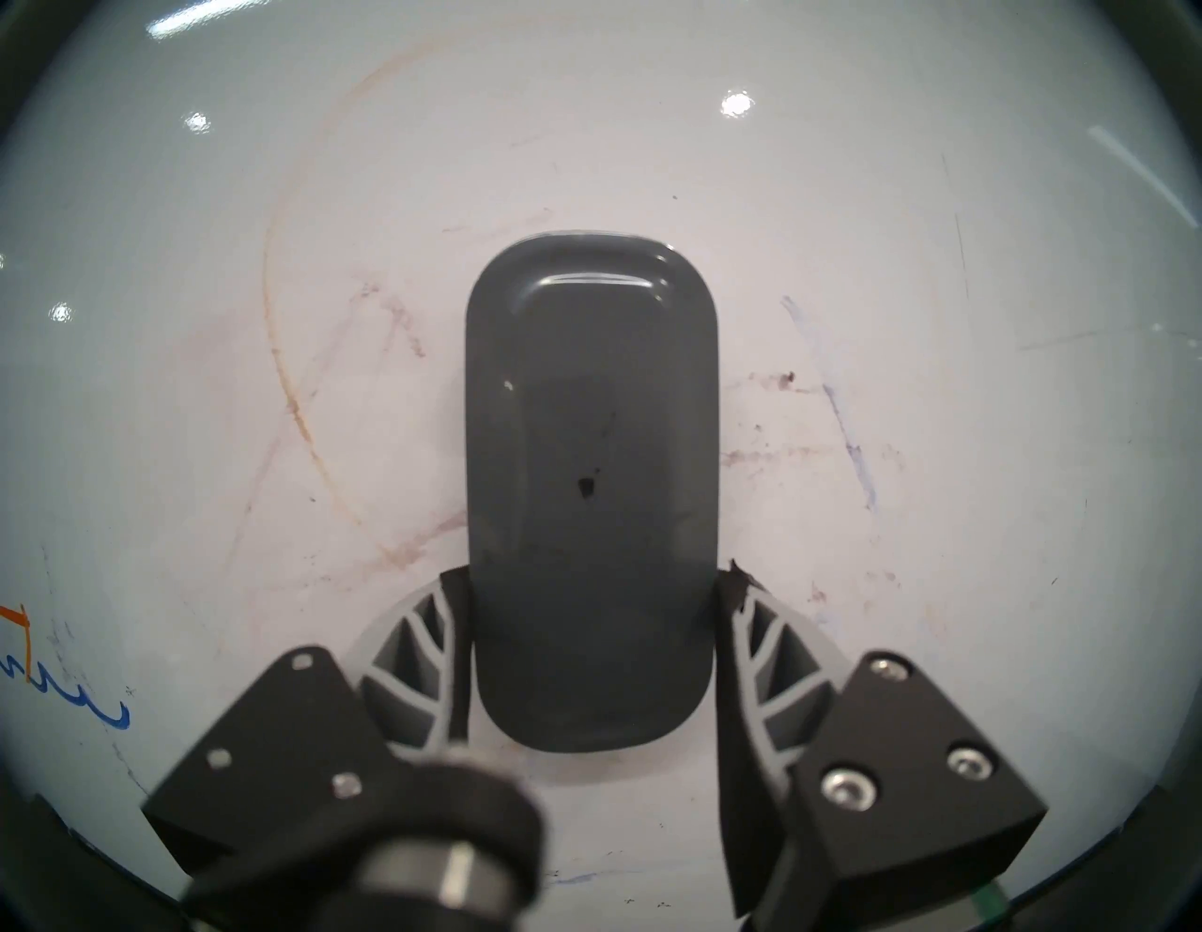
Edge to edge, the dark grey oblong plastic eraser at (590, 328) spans 0.060 metres.
